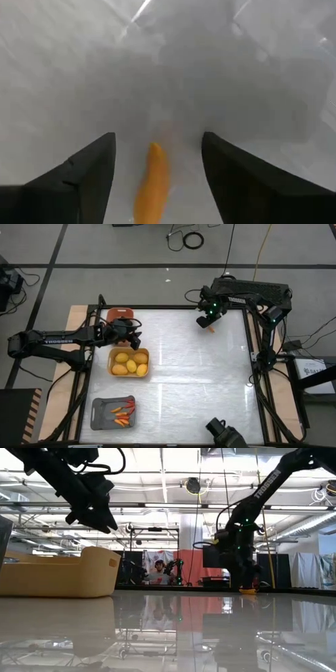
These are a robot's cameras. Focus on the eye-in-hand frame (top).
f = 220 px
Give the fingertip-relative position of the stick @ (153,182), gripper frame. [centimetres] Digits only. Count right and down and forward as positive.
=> [-0.3, 2.2, -0.5]
